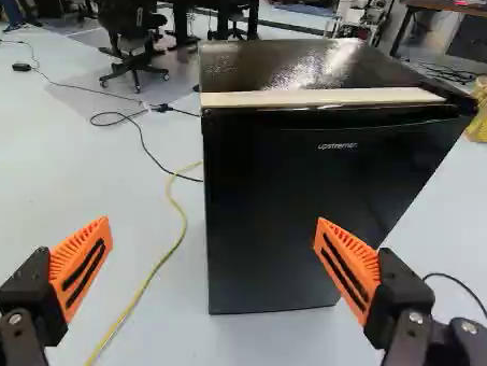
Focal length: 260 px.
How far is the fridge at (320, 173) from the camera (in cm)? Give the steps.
Physical size ≈ 45.2 cm
Endpoints: (203, 178), (436, 170)
Size in pixels = √((436 − 203)² + (178 − 170)²) = 233 px
Depth = focal length × physical size / size in pixels = 260 × 45.2 / 233 = 50.4 cm
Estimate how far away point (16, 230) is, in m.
1.181
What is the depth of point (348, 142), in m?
0.435
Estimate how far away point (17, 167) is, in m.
1.532
